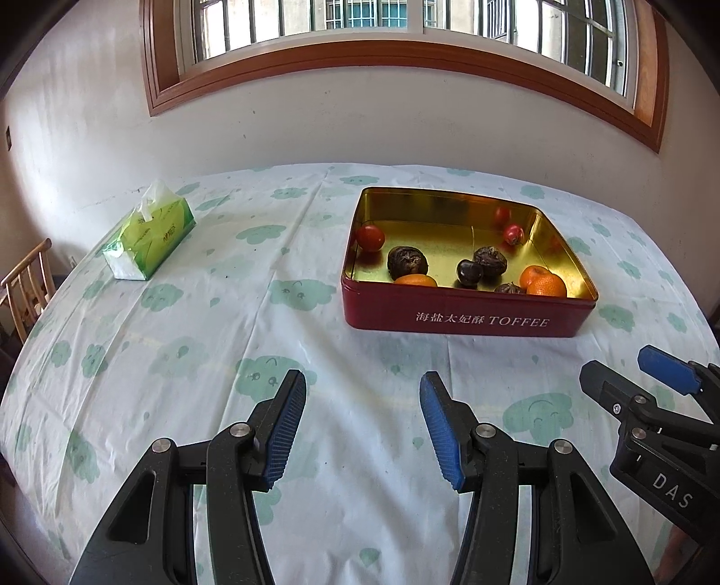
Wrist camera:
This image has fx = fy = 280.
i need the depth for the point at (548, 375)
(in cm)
19.1
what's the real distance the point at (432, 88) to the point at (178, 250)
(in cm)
59.9
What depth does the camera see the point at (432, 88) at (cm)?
46.4
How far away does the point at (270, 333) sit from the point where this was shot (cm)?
22.9
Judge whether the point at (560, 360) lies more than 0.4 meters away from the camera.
no
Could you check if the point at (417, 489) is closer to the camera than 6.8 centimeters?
no
